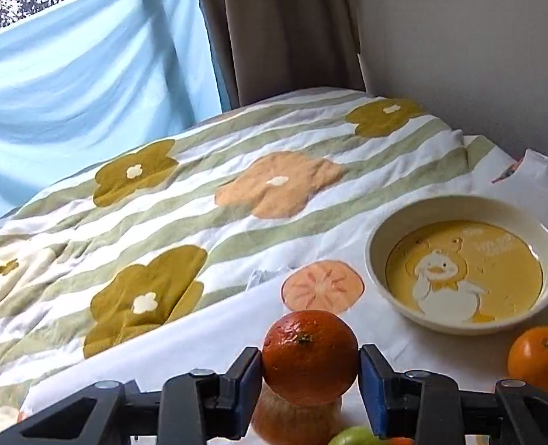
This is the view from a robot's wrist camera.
Of the point at column 217, row 40 and the point at column 103, row 243, which has the smaller depth? Reply in plain English.
Answer:
That's the point at column 103, row 243.
Distance from the point at column 426, row 135 to the point at column 103, row 243? Reply in plain English.
Answer:
About 80.6 centimetres apart.
Please verify whether the lens is less than 200 centimetres from the point at column 128, row 168.
Answer:
yes
how far the point at column 214, row 237 from the point at column 128, row 168
Reply in plain English.
Answer:
approx 50.9 centimetres
Please give distance of the point at column 429, row 348 from the point at column 488, row 404. Reply in plain English.
Answer:
They're about 28.0 centimetres apart.
depth from camera for the point at column 426, row 135
Reply in plain English.
Answer:
I'd estimate 97.9 centimetres.
Which sits closer to the camera, the point at column 429, row 348 or the point at column 488, row 404, in this frame? Reply in plain English.
Answer:
The point at column 488, row 404, I think.
How far away from the viewer does the point at column 214, row 237 sit? Reply in plain English.
Answer:
Maybe 87.1 centimetres.
